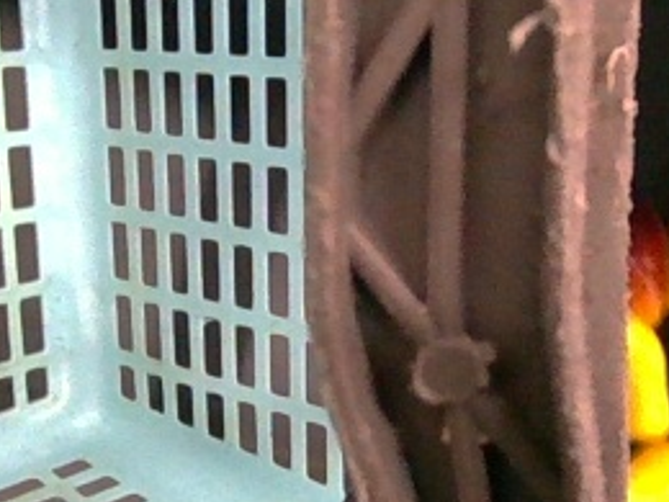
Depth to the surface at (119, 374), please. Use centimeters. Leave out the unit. 38.3
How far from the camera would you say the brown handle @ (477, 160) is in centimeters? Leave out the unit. 7.2
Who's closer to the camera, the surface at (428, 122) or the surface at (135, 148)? surface at (428, 122)
